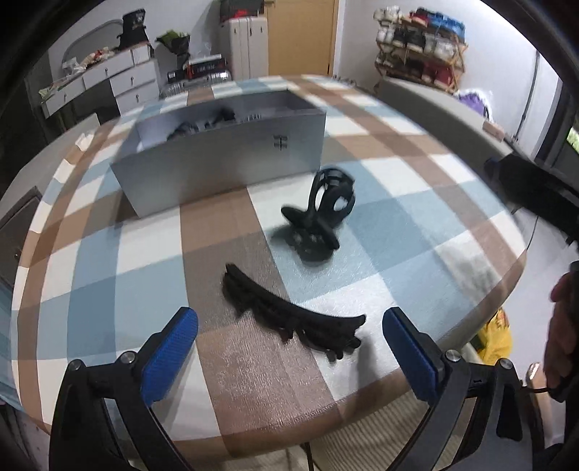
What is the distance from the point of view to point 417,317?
126 mm

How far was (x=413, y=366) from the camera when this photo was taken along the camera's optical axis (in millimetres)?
71

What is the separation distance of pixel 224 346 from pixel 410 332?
0.099m

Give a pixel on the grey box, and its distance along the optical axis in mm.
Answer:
(224, 159), 164 mm

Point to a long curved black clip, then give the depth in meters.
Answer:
[290,315], 0.120 meters

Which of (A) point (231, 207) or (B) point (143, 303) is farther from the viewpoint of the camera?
(A) point (231, 207)

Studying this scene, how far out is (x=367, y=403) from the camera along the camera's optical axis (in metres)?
0.096

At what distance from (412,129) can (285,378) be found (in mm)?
405

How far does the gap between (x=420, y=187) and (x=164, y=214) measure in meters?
0.260

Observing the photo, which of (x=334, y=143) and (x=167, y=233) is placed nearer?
(x=167, y=233)

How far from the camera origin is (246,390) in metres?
0.102

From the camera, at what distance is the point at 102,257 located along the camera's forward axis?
5.78 inches

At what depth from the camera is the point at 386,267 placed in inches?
5.87

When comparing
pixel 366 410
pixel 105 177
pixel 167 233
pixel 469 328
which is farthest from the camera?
pixel 105 177

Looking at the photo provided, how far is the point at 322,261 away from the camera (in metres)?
0.152

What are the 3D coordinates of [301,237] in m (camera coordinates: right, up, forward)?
(0.009, 0.007, 0.163)

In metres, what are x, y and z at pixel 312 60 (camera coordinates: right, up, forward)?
(0.232, 1.958, 1.709)

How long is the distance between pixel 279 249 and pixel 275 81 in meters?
0.519

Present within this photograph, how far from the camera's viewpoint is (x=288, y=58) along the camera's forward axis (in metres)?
1.630
